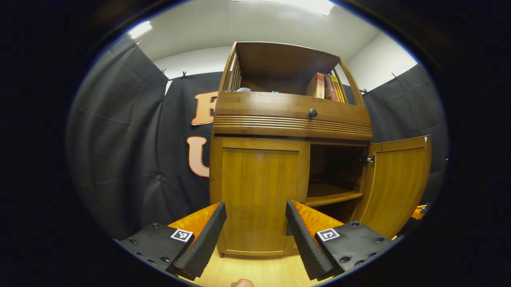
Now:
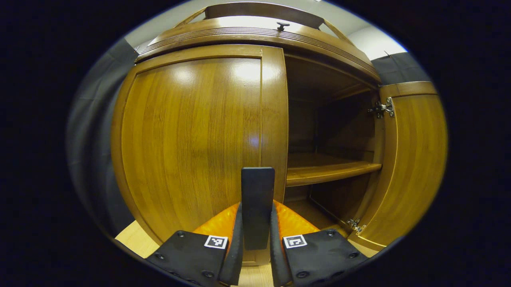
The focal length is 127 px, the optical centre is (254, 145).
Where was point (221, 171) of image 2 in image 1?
[280, 202]
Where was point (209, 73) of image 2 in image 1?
[275, 160]
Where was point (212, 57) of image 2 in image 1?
[276, 150]
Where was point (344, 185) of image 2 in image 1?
[343, 205]
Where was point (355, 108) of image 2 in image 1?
[353, 155]
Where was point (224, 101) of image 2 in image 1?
[283, 175]
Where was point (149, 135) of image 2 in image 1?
[244, 188]
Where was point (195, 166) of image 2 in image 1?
[269, 201]
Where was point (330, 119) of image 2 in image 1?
[336, 159]
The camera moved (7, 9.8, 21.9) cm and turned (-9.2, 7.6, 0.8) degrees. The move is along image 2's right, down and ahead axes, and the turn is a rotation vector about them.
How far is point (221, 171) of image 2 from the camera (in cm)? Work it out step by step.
In image 1: (280, 202)
Lens distortion: too large to triangulate
Depth ≈ 14.4 cm
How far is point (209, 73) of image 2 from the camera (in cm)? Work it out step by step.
In image 1: (275, 160)
Lens distortion: too large to triangulate
Depth ≈ 13.4 cm
